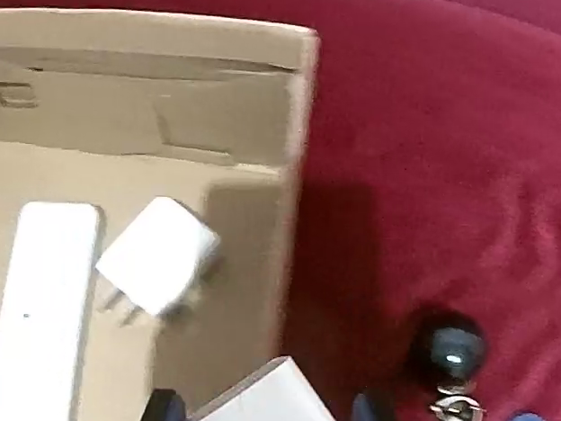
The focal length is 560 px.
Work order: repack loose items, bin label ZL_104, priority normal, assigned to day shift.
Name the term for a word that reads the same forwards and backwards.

Palindrome

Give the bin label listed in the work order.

ZL_104

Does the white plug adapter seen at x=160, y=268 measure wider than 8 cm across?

No.

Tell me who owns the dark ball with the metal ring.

Can't tell from the photo

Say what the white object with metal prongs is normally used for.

Plugging into a power outlet

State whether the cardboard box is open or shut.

Open

